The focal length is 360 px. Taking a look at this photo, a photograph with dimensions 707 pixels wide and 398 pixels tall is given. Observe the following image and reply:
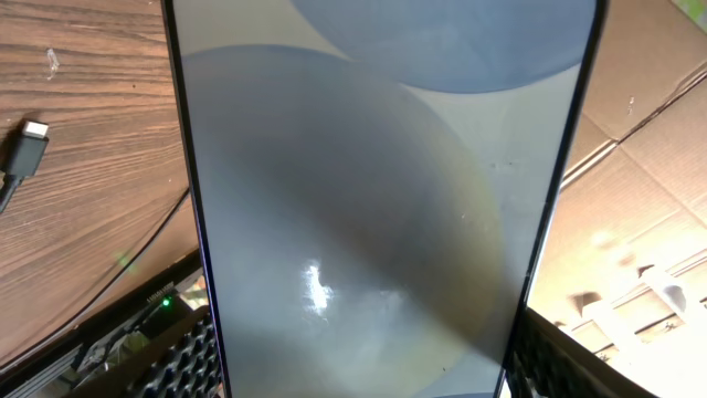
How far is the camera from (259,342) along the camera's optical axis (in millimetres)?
89

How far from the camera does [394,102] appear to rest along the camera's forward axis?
66mm

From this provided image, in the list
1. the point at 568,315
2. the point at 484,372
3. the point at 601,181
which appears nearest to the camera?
the point at 484,372

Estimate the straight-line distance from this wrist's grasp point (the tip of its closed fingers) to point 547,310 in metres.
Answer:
0.994

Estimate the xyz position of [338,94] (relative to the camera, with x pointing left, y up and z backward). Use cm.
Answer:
(0.3, 1.9, -6.6)

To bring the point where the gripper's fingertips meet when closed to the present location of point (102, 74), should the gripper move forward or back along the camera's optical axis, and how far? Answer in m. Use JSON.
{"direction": "forward", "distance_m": 0.078}

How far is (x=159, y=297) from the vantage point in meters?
0.462

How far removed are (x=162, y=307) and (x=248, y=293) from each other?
45.3 cm

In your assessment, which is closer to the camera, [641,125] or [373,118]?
[373,118]

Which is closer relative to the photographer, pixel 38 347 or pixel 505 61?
pixel 505 61

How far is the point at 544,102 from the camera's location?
6.6 centimetres

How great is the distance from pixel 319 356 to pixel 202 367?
28mm

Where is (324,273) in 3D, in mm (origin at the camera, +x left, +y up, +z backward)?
(7, -17, -82)

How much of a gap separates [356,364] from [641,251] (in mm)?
963

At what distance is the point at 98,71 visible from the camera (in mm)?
171

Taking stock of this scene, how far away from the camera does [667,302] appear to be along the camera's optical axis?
0.818 m

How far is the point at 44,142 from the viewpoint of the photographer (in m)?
0.167

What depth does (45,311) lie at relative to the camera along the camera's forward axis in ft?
1.012

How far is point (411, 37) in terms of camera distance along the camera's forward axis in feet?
0.203

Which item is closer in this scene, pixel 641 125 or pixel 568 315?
pixel 641 125

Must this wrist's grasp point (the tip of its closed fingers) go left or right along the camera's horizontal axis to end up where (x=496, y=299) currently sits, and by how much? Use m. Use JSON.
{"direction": "right", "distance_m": 0.033}

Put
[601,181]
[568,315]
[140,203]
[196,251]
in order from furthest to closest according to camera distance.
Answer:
[568,315]
[601,181]
[196,251]
[140,203]

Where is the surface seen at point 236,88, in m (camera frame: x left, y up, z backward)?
(0.022, 0.020, -0.066)

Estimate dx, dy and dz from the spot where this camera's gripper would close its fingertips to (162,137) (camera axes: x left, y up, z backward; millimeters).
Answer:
(137, 78, -161)

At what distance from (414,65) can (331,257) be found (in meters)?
0.043

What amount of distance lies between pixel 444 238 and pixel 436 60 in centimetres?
3.6
